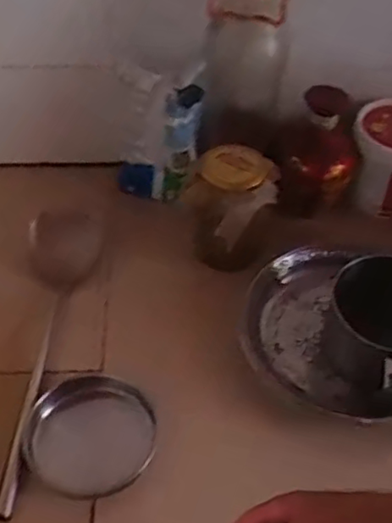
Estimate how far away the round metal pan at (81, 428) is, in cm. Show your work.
Endpoints: (22, 436), (155, 435)
True size ≈ 13.9 cm
Apparent size = √((155 − 22)² + (436 − 435)²) = 133 px
Focal length ≈ 620 px
Depth = focal length × true size ÷ apparent size = 620 × 13.9 ÷ 133 = 64.8 cm
